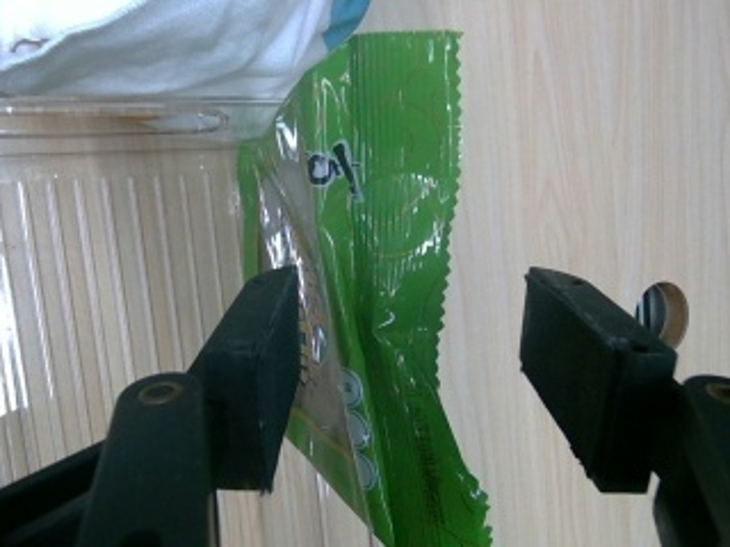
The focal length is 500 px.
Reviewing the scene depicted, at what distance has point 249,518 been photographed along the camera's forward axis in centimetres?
23.8

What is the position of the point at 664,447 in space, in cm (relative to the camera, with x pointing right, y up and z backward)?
(4.2, -2.4, -6.8)

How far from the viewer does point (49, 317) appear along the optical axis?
0.206 m

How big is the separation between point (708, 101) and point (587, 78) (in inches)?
4.04

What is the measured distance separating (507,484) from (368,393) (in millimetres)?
223

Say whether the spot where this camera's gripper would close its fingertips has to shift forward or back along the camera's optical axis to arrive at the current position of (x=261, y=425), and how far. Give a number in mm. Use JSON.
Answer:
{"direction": "back", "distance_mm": 40}

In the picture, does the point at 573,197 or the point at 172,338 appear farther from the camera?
the point at 573,197

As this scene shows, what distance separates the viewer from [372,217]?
3.97 inches

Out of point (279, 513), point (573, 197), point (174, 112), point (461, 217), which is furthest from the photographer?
point (573, 197)

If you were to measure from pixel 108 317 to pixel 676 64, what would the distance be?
0.359 meters

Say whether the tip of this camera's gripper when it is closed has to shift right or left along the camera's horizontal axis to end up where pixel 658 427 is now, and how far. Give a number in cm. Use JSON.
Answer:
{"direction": "right", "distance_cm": 3.3}

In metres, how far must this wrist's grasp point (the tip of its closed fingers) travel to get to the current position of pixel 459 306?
0.163

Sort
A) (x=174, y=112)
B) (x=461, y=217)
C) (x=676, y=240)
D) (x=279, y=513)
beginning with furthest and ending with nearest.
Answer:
(x=676, y=240)
(x=461, y=217)
(x=279, y=513)
(x=174, y=112)

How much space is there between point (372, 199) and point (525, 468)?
248mm

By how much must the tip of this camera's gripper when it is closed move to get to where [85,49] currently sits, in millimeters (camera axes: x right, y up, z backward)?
(-77, 60, -6)

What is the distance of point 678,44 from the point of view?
312mm

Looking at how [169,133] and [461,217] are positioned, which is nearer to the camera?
[169,133]

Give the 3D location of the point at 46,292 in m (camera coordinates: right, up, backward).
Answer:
(-0.132, -0.008, -0.205)

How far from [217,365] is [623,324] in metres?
0.061

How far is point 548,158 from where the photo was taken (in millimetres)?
284

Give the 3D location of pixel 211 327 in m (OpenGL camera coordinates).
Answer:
(-0.070, -0.024, -0.227)

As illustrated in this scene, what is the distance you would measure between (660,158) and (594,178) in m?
0.056

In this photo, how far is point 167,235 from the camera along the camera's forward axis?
0.219 m

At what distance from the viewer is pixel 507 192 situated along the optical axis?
276 millimetres

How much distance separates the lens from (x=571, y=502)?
0.304 metres

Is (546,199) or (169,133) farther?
(546,199)

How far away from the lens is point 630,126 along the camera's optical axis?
30.3 cm
